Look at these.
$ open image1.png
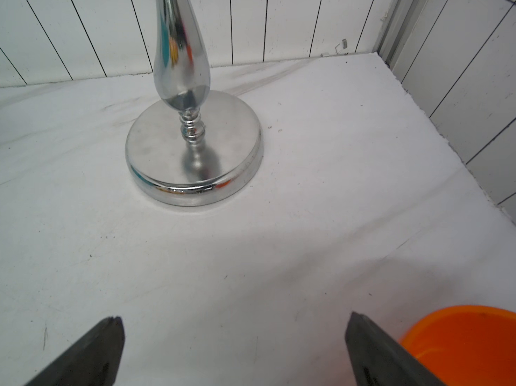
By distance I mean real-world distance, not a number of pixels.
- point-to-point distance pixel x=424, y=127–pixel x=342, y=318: 23.0 cm.
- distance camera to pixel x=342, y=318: 17.2 cm.
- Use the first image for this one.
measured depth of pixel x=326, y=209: 22.2 cm.
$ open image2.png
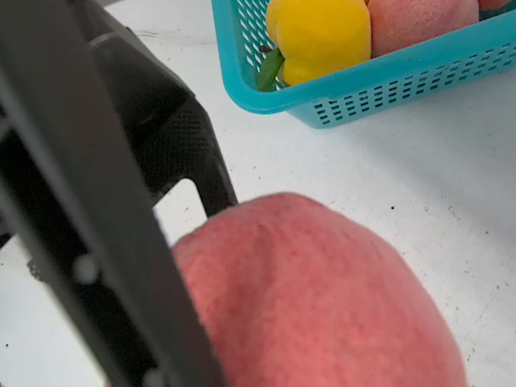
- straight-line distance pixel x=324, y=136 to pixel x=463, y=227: 12.6 cm.
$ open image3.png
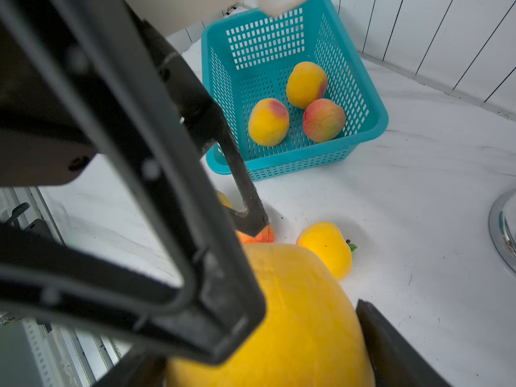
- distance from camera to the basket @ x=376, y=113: 29.4 cm.
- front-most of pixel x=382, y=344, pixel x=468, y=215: Pixel x=382, y=344.
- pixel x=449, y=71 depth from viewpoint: 40.3 cm.
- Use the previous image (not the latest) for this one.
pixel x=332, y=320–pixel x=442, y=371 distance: 2.1 cm.
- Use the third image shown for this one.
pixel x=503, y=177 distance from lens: 31.8 cm.
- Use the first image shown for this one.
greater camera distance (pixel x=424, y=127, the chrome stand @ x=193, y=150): Pixel x=424, y=127.
